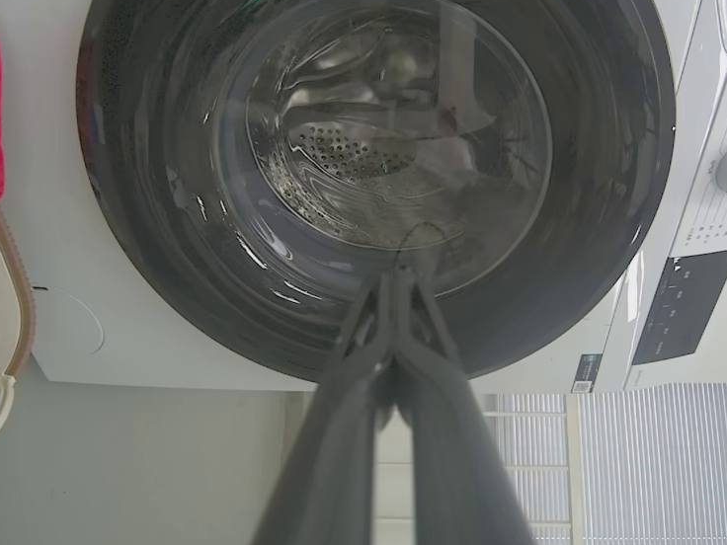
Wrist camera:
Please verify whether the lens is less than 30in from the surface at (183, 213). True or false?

true

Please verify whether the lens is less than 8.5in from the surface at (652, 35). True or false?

false

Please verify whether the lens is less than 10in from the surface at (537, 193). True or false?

false

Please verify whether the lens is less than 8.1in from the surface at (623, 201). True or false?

false

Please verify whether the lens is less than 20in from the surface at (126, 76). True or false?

true

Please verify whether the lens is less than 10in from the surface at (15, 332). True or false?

false

